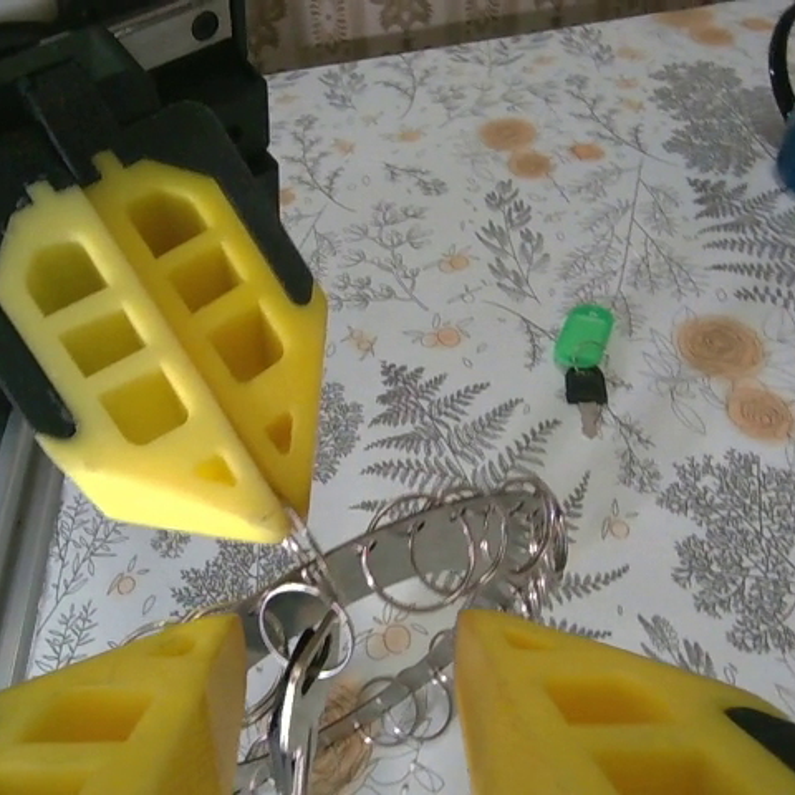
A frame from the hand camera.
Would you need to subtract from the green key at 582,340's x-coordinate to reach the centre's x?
yes
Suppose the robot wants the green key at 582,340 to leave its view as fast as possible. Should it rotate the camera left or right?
left
